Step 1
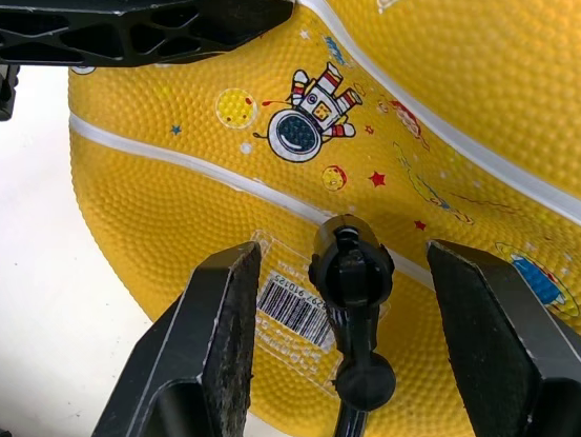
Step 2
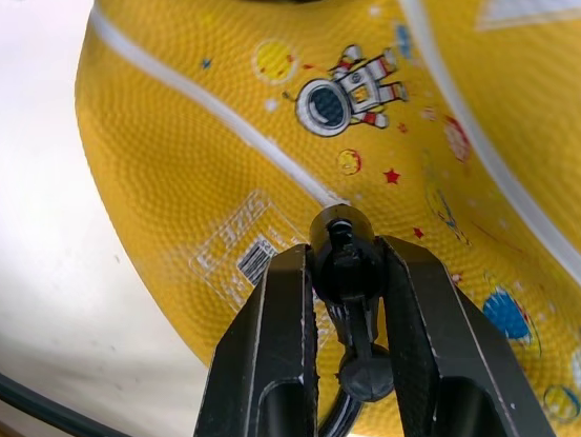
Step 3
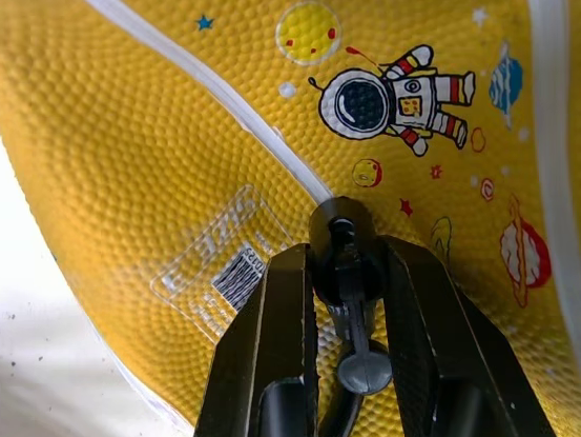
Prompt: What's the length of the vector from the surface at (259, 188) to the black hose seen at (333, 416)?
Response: 58 millimeters

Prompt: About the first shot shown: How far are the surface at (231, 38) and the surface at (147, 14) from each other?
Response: 21 millimeters

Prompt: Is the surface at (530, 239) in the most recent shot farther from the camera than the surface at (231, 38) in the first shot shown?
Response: no

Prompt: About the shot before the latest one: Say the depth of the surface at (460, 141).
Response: 91 millimeters

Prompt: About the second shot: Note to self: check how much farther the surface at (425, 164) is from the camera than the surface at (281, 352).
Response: 45 millimeters

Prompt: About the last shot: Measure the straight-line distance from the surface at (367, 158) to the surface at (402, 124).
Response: 12 millimeters

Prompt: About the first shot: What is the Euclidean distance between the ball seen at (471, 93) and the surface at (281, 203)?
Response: 71 millimeters

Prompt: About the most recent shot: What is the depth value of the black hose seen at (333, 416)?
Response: 99 millimeters

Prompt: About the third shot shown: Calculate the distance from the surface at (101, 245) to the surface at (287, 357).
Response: 48 millimeters

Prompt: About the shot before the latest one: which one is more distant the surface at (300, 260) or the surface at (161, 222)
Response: the surface at (161, 222)

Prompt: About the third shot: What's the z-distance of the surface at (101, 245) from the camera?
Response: 86 millimeters

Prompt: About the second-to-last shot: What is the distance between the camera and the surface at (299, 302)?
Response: 74 millimeters

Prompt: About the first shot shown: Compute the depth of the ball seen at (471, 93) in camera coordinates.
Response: 75 millimeters

